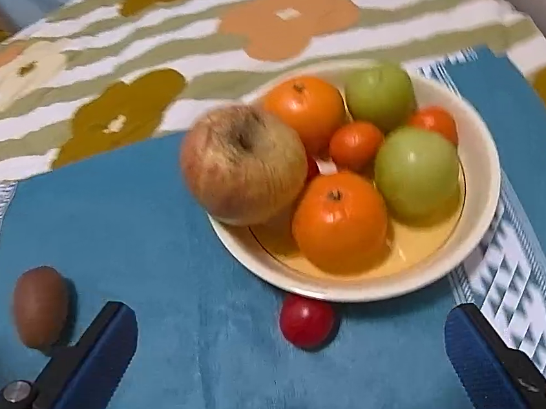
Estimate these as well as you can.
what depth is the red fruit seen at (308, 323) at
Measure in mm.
211 mm.

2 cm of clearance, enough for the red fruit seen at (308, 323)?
No.

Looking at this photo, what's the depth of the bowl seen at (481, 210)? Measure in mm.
220 mm.

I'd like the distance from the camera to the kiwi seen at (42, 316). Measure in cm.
23.3 cm.

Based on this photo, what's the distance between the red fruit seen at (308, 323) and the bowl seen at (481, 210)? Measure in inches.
4.8 in.

